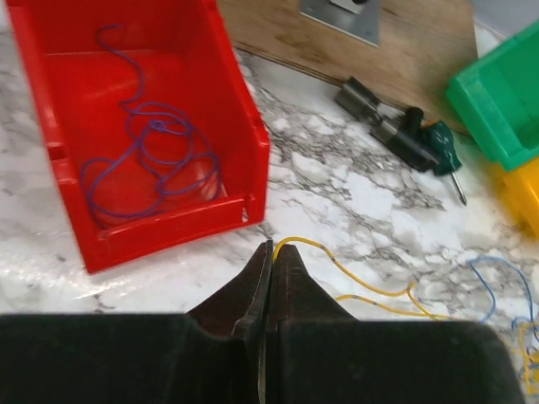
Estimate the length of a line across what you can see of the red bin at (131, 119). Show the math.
Physical span ≈ 12.1 cm
Opposite edges: (39, 126), (238, 65)
Span in pixels = sqrt((238 - 39)^2 + (126 - 65)^2) = 208 px
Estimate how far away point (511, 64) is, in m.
0.492
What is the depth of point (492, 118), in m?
0.393
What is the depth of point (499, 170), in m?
0.464
